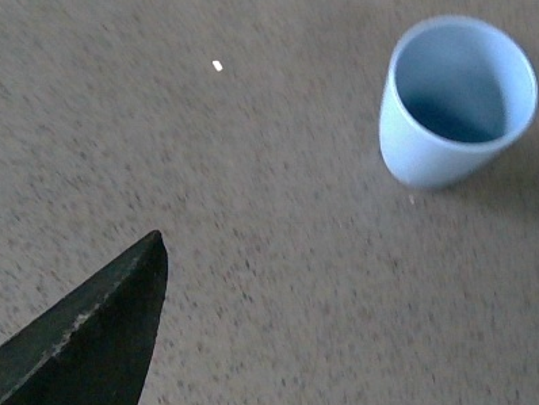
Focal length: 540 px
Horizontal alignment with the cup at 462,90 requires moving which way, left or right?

Right.

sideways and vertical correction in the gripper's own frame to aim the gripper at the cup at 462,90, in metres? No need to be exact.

0.07 m to the right, then 0.07 m down.

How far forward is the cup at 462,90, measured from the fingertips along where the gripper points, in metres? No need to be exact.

0.23 m.

